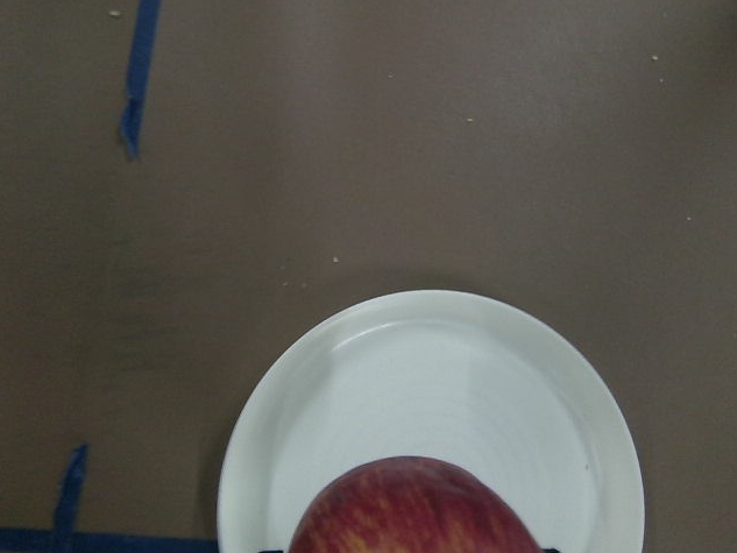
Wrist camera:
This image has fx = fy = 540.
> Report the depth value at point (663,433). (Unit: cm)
26.7 cm from the camera.
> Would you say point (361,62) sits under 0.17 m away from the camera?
No.
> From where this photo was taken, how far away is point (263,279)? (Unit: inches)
Somewhere near 10.0 in.
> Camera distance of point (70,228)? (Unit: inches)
It's roughly 9.6 in from the lens.
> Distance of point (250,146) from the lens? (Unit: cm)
I'd say 26.2 cm.
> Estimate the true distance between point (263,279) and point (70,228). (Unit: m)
approx 0.089 m
